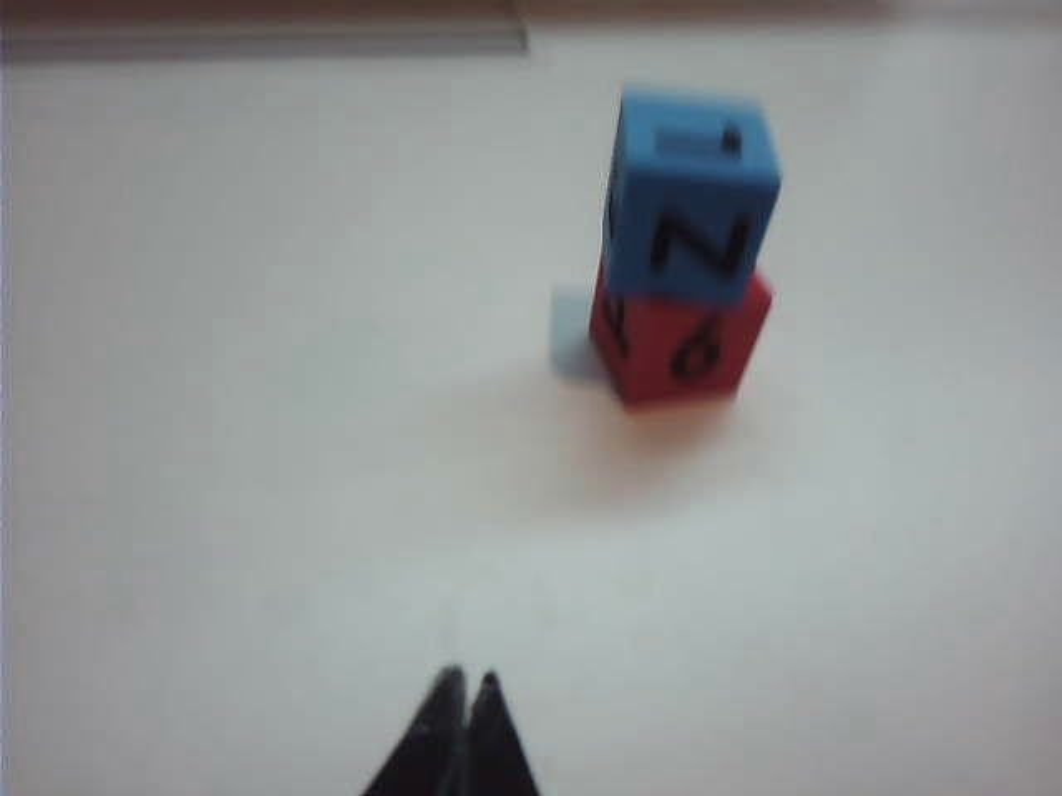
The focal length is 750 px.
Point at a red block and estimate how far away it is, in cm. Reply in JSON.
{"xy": [666, 347], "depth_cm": 28.8}
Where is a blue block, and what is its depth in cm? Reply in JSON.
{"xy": [694, 181], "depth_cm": 24.2}
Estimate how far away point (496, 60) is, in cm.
52.9
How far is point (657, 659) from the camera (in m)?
0.235
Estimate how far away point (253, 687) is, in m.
0.217
